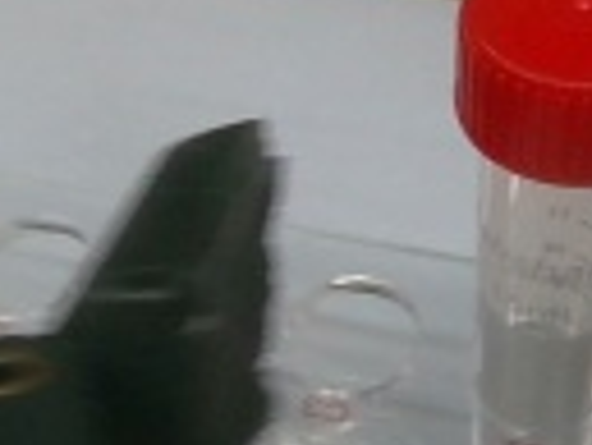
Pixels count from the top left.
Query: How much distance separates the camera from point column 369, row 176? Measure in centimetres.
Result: About 24.2 centimetres from the camera.
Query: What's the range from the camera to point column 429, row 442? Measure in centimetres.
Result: Roughly 12.0 centimetres from the viewpoint.
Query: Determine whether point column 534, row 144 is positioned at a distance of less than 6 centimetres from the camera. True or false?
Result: False
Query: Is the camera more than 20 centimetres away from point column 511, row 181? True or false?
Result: False
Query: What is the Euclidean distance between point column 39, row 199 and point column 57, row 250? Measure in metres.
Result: Approximately 0.109 metres.
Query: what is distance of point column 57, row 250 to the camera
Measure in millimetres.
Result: That's 147 millimetres.
